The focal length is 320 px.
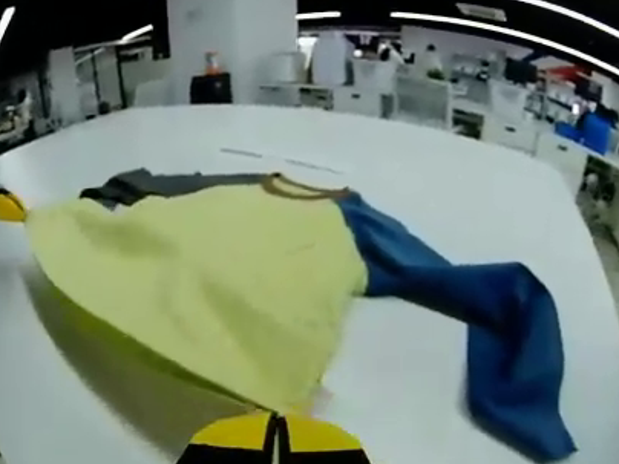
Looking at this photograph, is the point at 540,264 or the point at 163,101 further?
the point at 163,101

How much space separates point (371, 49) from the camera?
469.2 centimetres

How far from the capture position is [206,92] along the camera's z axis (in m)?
2.734

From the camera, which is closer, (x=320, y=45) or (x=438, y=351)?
(x=438, y=351)

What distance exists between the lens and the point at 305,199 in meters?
0.426

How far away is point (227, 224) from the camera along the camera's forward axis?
0.346 m

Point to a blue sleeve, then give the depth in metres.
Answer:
[495, 330], 0.228 metres

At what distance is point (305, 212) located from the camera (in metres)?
0.389

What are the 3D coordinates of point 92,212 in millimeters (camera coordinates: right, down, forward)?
(-219, -25, 279)

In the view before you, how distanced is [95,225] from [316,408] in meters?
0.257

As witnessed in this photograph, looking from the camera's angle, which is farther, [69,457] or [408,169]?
[408,169]

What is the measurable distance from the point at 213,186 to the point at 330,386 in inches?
14.47

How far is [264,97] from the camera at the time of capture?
10.117 feet

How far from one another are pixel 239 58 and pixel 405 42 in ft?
13.382

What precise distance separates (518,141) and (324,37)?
5.596 ft

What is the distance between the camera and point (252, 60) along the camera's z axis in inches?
113.21

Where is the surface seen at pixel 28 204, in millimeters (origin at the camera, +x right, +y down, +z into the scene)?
(-541, -70, 459)

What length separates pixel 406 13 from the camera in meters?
4.988
